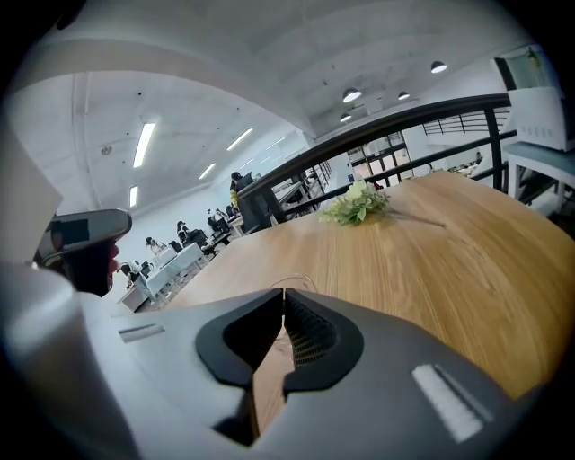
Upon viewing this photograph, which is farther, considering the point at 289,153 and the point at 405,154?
the point at 405,154

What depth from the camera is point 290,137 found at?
460.7cm

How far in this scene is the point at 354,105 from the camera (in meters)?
4.300

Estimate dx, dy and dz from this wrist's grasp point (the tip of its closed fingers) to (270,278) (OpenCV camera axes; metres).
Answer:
(-0.036, 0.090, 0.246)

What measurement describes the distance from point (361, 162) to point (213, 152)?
7.619 meters

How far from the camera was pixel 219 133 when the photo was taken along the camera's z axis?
4243mm

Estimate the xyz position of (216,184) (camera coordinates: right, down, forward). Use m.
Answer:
(-3.613, -2.083, 6.354)

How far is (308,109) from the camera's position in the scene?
15.226 ft

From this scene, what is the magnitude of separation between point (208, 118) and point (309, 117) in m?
4.436

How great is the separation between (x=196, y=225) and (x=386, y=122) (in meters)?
7.109

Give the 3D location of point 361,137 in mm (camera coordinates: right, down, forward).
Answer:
(326, -385, 488)

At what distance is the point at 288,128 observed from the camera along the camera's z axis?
445.8 centimetres

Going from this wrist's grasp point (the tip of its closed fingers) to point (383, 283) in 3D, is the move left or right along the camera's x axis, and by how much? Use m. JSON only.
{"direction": "right", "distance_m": 0.160}

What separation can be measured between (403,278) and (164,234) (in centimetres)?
680.4

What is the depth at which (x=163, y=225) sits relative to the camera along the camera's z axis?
179.49 inches

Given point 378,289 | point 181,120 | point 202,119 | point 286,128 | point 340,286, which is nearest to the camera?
point 378,289

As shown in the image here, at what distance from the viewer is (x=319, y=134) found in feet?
18.522

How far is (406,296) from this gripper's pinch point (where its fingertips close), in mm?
183

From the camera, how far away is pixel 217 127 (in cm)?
381.0

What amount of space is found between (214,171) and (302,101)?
5018 millimetres

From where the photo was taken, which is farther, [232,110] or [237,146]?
[237,146]

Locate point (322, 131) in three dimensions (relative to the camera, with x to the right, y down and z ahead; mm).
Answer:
(1699, -4402, 5541)

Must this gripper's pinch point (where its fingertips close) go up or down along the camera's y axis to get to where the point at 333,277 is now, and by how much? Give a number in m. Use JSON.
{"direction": "down", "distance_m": 0.049}

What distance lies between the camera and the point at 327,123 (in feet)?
17.266

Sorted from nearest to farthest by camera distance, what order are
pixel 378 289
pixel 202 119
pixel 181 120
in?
pixel 378 289
pixel 181 120
pixel 202 119

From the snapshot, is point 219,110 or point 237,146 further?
point 237,146

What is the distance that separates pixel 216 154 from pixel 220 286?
22.875ft
